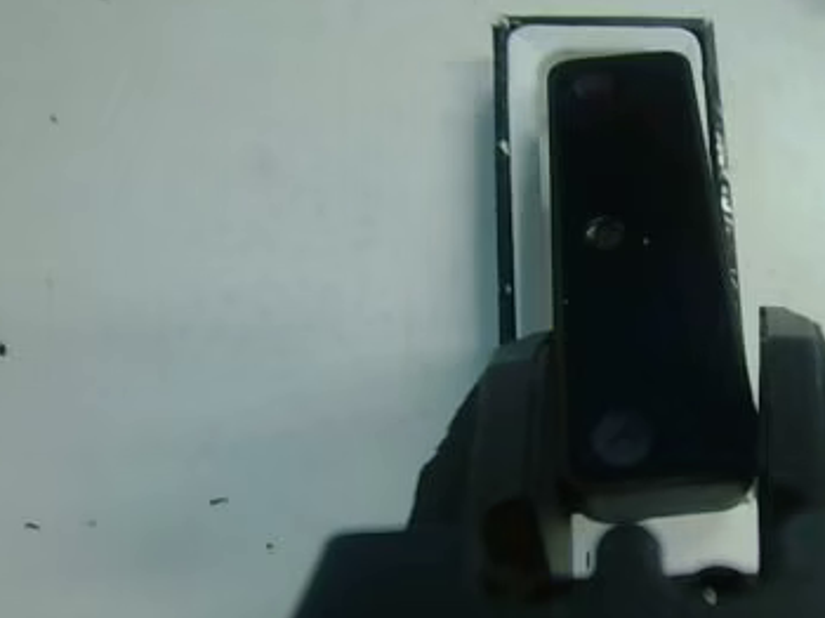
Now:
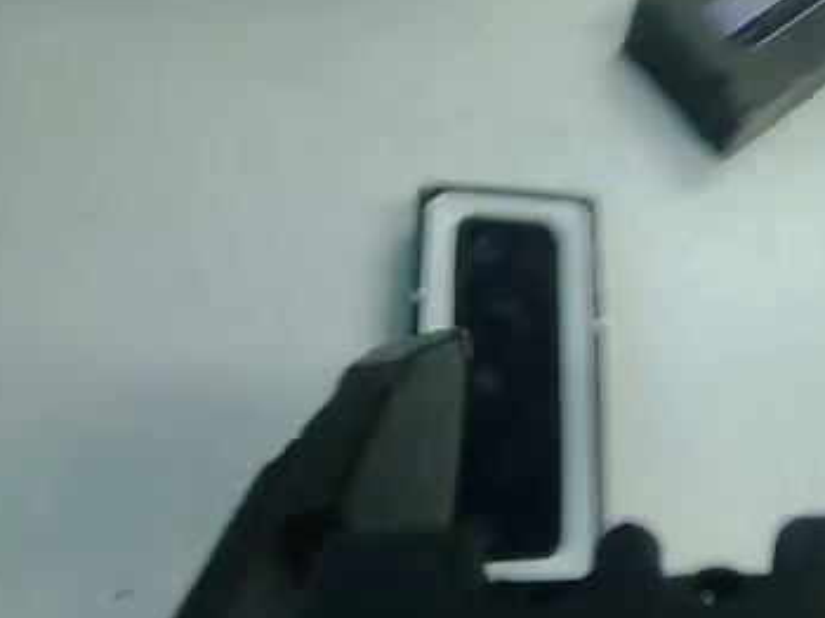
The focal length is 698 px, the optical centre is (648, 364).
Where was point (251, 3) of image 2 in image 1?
out of view
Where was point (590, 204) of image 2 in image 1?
[702, 30]
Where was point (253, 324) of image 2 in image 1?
[329, 203]
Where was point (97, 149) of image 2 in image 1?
[152, 22]
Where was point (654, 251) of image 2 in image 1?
[780, 95]
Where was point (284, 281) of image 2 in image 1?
[358, 154]
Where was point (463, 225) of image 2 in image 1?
[552, 66]
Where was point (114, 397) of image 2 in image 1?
[189, 290]
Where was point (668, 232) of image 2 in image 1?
[796, 71]
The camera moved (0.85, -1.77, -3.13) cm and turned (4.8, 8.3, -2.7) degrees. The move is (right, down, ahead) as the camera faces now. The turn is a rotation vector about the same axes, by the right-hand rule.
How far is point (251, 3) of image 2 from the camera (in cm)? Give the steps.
Match in image 1: out of view, so can't triangulate
Estimated depth ≈ 21.0 cm
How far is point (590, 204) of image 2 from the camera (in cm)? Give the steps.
Match in image 1: (702, 30)
Lens distortion: small
Corrected for the turn = (702, 30) rotated by (-4.8, -8.3, 2.7) degrees = (614, 100)
Parallax in y = 100 − 204 = -104 px
Pixels from centre = 100 − 364 = -264 px
Depth = (focal length × move down − pixels from centre × move ahead) ÷ parallax = (698 × (-1.77) − (-264) × (-3.13)) ÷ (-104) = (-1235.46 − 826.32) ÷ (-104) = -2061.78 ÷ (-104) = 19.8 cm
